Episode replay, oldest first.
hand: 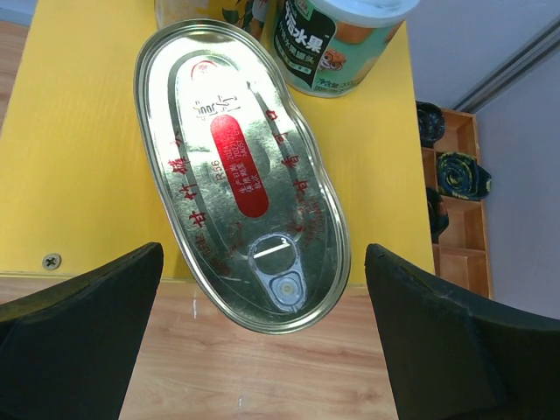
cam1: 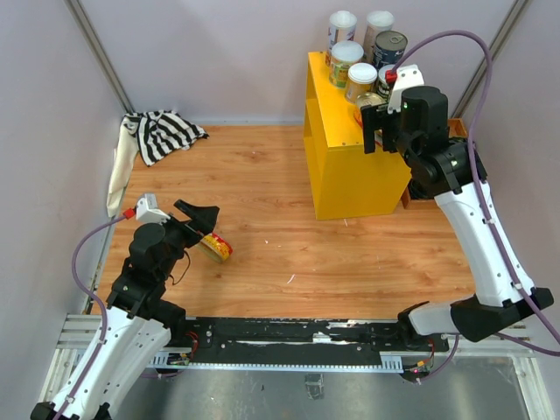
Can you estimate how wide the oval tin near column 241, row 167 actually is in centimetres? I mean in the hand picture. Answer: ~7.0 centimeters
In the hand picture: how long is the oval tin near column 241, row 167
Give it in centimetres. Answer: ~14.4 centimeters
